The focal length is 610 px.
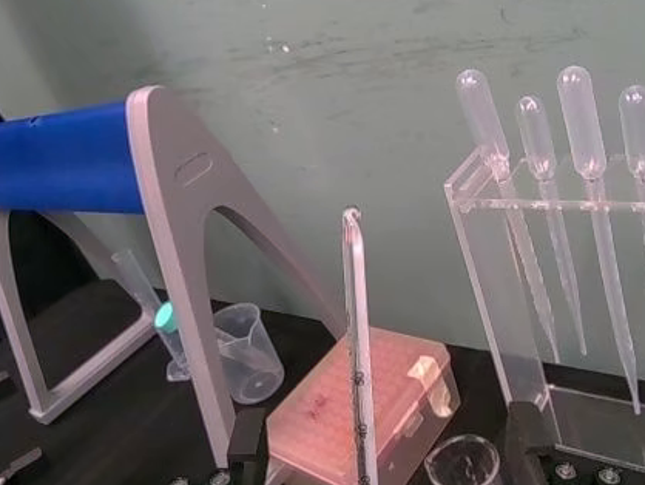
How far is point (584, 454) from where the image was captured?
1.181 feet

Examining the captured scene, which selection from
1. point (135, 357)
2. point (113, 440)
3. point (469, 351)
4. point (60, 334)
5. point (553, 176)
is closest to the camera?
point (553, 176)

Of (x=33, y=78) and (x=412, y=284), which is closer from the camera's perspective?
(x=412, y=284)

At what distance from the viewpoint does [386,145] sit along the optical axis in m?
0.764

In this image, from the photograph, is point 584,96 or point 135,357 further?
point 135,357

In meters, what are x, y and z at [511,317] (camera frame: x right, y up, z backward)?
(0.113, -0.044, -0.359)

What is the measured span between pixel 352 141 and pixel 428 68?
0.165 meters

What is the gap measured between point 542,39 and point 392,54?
17.6 centimetres

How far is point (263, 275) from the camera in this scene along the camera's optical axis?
45.38 inches

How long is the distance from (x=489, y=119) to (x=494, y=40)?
351mm

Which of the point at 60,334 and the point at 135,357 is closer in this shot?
the point at 135,357

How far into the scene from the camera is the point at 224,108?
3.013ft

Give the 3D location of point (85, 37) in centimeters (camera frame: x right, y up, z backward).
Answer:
(-40.5, 35.1, -104.0)

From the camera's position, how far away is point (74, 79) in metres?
1.142

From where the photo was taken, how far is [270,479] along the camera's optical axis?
0.423 m

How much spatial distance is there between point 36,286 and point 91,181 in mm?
678

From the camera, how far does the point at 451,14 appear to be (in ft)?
1.994

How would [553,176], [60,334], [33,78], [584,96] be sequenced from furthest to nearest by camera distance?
[33,78]
[60,334]
[553,176]
[584,96]

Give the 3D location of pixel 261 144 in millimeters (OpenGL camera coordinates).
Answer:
(-91, 148, -912)

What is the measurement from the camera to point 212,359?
1.263 ft

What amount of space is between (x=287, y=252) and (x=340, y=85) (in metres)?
0.383

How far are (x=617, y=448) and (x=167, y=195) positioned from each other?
11.86 inches

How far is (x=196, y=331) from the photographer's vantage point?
0.374 meters
